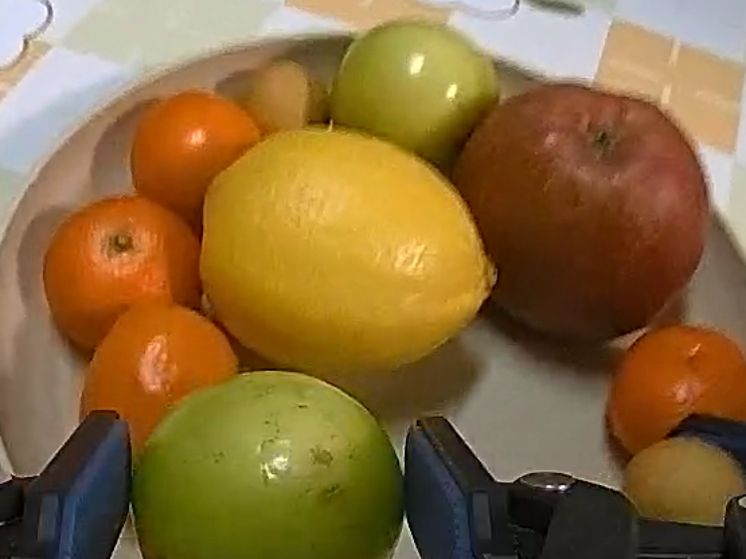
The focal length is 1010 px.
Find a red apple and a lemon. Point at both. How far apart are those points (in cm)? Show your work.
Red apple: pixel (585, 184), depth ≈ 22.2 cm
Lemon: pixel (338, 251), depth ≈ 20.9 cm
Offset in the image plane ≈ 6.0 cm
Depth offset = 22.2 - 20.9 = 1.3 cm
Total distance = √(offset in the image plane² + depth offset²) = √(6.0² + 1.3²) = 6.1 cm
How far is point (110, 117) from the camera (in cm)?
26.7
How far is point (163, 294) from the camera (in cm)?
22.5
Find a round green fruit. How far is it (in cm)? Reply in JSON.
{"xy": [264, 481], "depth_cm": 13.3}
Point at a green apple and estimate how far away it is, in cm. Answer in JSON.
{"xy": [420, 88], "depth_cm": 25.3}
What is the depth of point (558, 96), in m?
0.235
